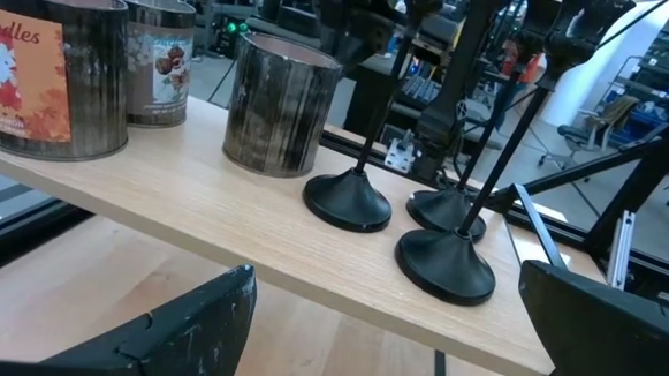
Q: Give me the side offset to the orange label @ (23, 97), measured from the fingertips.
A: Left 18.4 cm
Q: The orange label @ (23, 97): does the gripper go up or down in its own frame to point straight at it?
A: Up
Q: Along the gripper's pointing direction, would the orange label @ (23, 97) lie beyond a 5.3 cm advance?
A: Yes
